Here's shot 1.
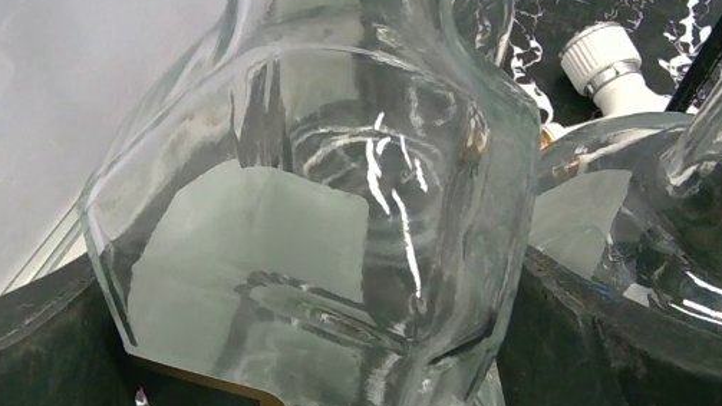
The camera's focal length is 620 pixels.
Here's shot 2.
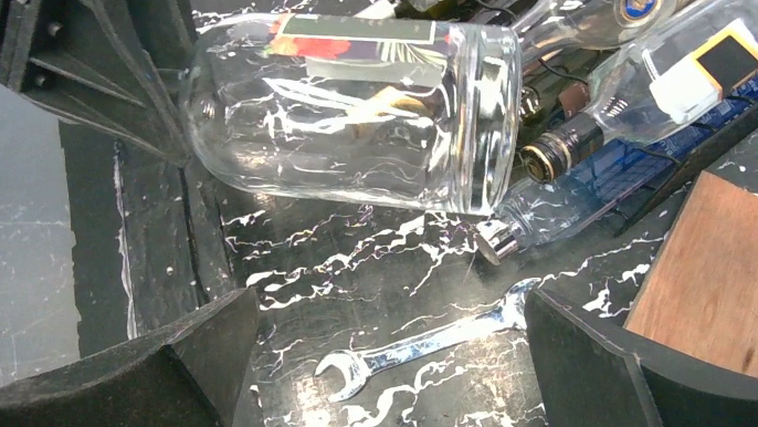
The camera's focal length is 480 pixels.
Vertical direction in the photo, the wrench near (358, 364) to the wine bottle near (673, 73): up.
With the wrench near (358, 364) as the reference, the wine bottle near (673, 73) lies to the right in the picture.
